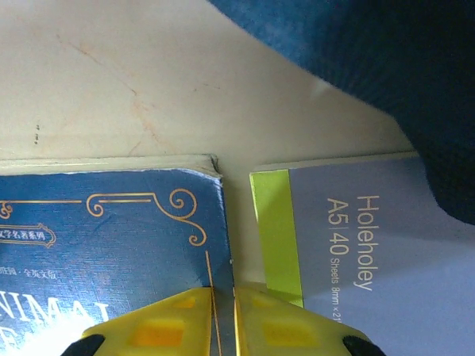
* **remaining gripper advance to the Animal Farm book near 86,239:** 0.006 metres
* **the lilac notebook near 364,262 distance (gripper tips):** 0.041 metres
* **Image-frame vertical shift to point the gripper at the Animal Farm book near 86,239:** up
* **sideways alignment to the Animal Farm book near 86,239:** 0.040 metres left
